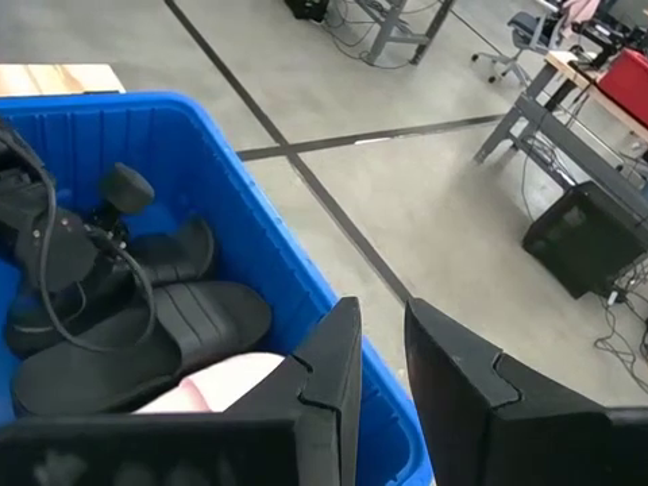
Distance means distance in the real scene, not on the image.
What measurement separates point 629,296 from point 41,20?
143.40 inches

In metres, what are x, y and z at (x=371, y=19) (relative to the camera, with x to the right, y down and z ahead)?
(0.404, -1.869, 3.624)

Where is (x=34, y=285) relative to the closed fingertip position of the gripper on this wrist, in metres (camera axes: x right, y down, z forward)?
(-0.270, 0.019, 0.288)

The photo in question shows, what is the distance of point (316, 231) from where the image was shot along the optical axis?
2014mm

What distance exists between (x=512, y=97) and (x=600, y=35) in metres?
1.566

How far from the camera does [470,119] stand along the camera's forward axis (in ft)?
10.998

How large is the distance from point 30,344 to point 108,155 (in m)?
0.258

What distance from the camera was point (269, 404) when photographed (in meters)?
0.059

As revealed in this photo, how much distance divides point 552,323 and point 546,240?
19.84 inches

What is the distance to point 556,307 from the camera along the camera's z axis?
230.1cm

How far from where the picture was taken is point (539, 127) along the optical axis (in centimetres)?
258.6

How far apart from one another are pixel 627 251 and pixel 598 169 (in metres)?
0.476

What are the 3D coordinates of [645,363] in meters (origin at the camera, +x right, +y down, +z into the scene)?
(1.760, 0.661, 2.271)

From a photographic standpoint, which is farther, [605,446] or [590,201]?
[590,201]

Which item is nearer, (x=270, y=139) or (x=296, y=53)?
(x=270, y=139)

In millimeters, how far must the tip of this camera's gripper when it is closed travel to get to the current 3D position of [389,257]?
1990

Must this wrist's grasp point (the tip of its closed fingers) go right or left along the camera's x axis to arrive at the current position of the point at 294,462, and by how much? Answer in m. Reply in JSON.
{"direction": "left", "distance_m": 0.020}

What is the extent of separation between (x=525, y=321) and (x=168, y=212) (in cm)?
196.5

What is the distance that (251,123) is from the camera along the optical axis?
2335mm

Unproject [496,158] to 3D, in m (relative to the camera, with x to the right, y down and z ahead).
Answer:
(1.249, -0.612, 3.097)

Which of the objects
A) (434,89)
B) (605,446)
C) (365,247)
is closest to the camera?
(605,446)

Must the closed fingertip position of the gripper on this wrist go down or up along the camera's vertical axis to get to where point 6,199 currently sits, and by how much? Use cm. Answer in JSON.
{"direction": "up", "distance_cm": 5.6}

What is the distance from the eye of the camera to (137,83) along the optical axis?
2.212m

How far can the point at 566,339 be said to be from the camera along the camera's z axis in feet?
7.100

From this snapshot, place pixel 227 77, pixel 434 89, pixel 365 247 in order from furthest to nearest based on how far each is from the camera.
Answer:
pixel 434 89 > pixel 227 77 > pixel 365 247

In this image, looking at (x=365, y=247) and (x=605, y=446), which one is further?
(x=365, y=247)

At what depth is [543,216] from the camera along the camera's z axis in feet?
8.061
